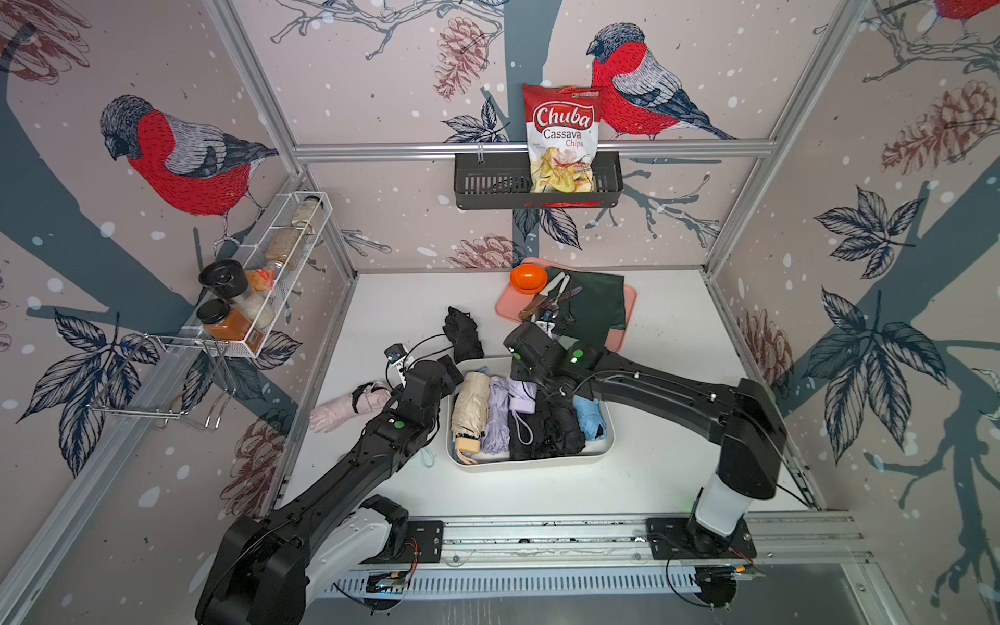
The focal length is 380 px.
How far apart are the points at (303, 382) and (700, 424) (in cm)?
96.7
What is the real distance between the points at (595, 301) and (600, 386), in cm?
61.4
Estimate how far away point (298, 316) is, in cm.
100.9
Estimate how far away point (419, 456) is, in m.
0.85
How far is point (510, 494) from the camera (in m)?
0.82
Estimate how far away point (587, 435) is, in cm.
84.7
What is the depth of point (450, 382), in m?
0.66
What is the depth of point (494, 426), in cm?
84.5
